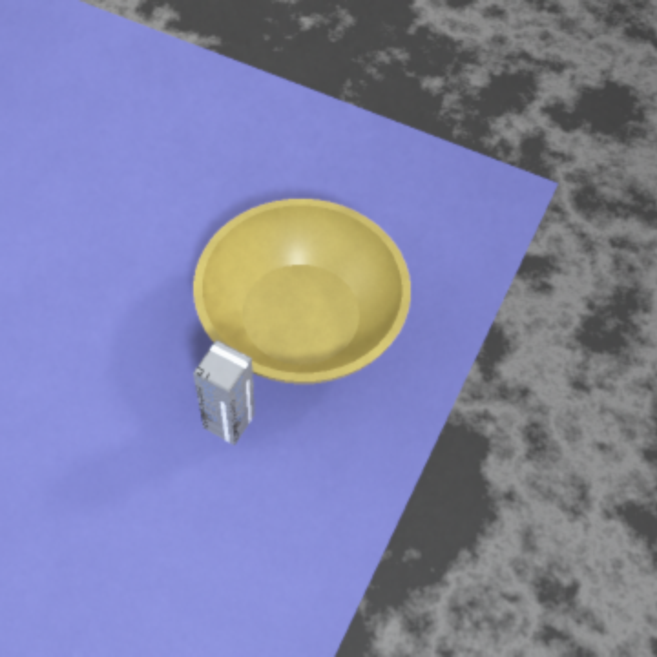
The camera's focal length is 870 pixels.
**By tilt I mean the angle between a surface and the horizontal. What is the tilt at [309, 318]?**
approx. 0°

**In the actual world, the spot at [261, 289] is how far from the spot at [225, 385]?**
approx. 9.3 cm

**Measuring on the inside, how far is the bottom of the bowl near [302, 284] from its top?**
approx. 2.5 cm

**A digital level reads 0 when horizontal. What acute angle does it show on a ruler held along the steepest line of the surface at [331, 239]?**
approx. 52°

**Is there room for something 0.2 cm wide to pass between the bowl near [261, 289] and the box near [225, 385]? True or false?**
true

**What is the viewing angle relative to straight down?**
approx. 30°

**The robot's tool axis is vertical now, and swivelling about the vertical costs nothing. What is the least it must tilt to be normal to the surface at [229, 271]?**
approx. 52°

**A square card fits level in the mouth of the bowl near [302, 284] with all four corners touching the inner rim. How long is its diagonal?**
approx. 9.2 cm

